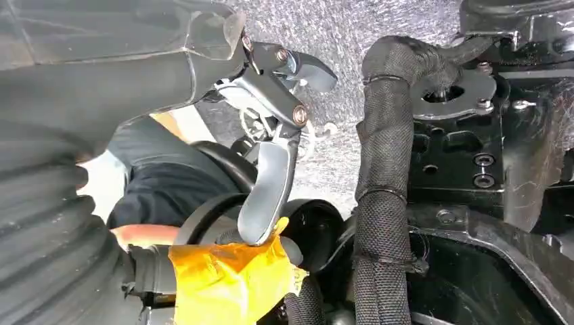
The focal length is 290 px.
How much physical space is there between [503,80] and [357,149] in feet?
2.800

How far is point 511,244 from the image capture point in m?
0.111

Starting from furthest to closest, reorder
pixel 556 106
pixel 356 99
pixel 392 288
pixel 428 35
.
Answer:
1. pixel 356 99
2. pixel 428 35
3. pixel 556 106
4. pixel 392 288

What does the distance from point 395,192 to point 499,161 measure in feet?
0.199

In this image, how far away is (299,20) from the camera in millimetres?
813

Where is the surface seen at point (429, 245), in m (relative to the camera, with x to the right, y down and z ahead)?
(0.057, 0.034, 0.119)

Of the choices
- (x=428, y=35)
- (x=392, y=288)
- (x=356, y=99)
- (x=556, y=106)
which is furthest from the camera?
(x=356, y=99)

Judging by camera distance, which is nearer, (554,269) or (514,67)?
(554,269)

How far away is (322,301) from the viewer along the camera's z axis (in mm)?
126

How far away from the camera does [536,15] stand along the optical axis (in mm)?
172

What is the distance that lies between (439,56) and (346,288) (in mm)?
145

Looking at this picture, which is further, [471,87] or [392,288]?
[471,87]

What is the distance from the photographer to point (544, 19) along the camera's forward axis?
0.171m

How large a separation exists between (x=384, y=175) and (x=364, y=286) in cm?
4.4

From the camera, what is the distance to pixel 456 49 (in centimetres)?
19.4

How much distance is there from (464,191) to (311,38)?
2.615ft

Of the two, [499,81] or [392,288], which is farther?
[499,81]

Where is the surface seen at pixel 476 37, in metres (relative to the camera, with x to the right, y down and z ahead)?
(0.126, -0.086, 0.195)

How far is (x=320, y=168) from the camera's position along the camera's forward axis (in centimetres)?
116.3

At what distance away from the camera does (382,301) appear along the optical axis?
0.097 m

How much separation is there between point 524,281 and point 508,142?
0.080 m

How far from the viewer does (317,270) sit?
0.484ft

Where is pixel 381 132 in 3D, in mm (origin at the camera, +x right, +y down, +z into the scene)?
(41, -14, 132)
